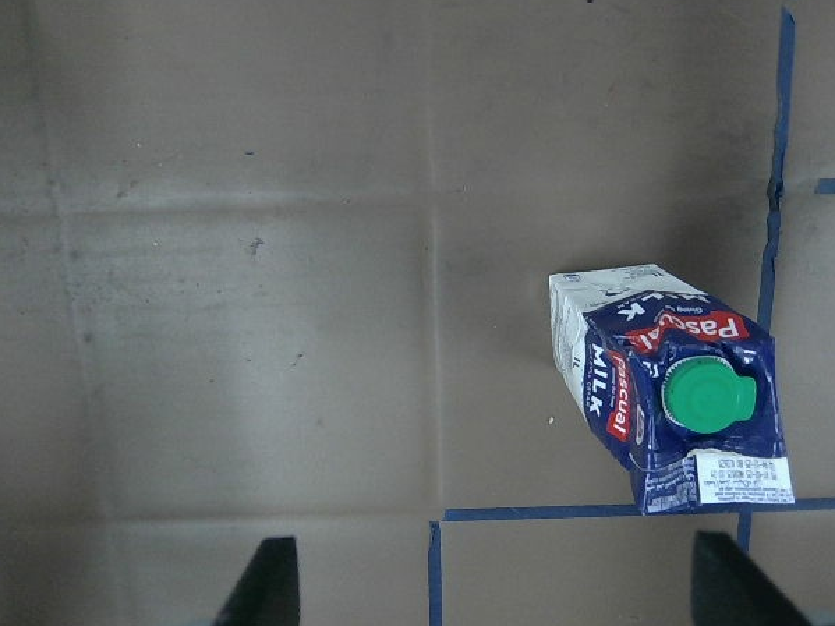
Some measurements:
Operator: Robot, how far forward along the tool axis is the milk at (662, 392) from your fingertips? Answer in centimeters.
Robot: 11.9
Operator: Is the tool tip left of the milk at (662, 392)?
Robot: yes
